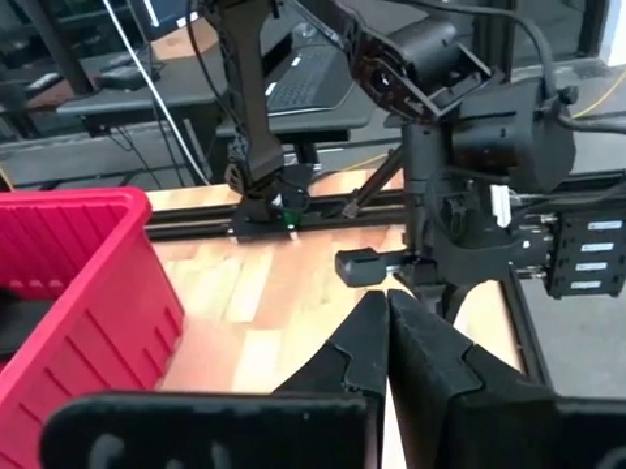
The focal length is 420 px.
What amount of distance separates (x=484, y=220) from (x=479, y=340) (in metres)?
0.227

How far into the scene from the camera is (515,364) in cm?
45.8

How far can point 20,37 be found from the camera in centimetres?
355.5

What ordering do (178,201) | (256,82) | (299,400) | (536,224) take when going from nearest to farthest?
(299,400)
(256,82)
(536,224)
(178,201)

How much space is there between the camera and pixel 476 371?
0.063 metres

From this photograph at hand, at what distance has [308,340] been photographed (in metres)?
0.546

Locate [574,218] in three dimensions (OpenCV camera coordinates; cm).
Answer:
(40.0, -2.5, 62.0)

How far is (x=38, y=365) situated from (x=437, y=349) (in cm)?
36.9

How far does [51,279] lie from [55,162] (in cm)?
359.1

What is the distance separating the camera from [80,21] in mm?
3613

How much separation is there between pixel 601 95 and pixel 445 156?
3.223 m

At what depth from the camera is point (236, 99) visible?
0.560m

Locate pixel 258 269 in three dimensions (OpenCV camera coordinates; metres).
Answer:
(-0.085, 0.055, 0.677)

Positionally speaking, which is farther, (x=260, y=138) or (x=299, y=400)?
(x=260, y=138)

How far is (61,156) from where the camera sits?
12.269 feet

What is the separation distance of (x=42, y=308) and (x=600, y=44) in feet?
12.969

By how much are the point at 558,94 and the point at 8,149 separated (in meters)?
4.976

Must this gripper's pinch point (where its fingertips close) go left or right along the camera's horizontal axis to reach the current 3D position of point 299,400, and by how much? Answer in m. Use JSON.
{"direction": "left", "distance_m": 0.017}

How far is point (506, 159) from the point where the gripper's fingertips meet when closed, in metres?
0.223

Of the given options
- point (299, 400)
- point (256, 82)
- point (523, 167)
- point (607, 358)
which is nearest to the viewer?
point (299, 400)

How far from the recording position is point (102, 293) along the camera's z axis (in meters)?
0.429

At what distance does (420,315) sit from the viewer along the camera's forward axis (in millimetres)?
86

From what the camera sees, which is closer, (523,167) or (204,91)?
(523,167)

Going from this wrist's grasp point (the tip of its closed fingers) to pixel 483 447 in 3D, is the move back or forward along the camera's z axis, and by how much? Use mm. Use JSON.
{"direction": "back", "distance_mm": 63}

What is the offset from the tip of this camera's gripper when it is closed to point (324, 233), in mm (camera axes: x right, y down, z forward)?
(4, -21, 603)

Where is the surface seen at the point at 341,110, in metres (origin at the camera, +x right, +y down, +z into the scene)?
(0.063, -0.272, 0.922)

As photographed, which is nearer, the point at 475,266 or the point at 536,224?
the point at 475,266
